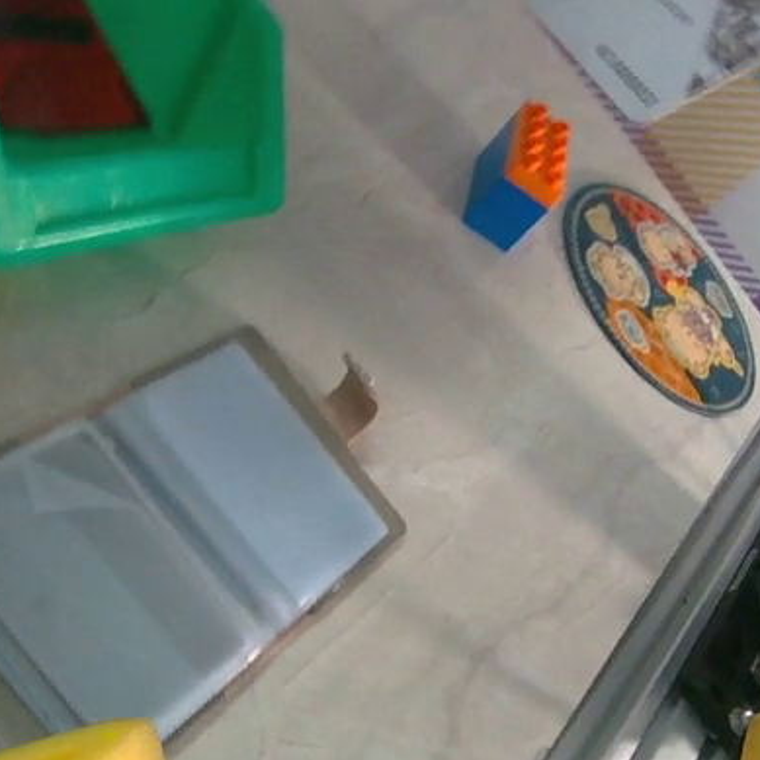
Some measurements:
The real width of the orange-and-blue brick seen at (520, 168) is roughly 79 mm.
Measured from the camera, the farther of the green bin seen at (198, 57) and the orange-and-blue brick seen at (520, 168) is the orange-and-blue brick.
